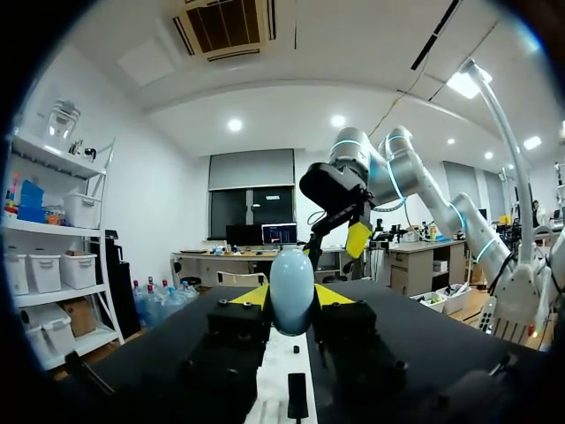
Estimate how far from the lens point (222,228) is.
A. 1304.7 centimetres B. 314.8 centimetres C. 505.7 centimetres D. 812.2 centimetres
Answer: B. 314.8 centimetres
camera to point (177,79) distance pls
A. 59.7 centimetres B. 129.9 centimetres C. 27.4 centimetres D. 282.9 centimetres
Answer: B. 129.9 centimetres
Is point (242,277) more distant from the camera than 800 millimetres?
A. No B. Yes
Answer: B. Yes
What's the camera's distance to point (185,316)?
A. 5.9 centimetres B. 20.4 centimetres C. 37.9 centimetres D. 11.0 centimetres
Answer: C. 37.9 centimetres
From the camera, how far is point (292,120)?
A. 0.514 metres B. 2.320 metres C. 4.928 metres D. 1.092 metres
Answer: B. 2.320 metres
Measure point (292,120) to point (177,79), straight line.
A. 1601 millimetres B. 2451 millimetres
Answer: A. 1601 millimetres
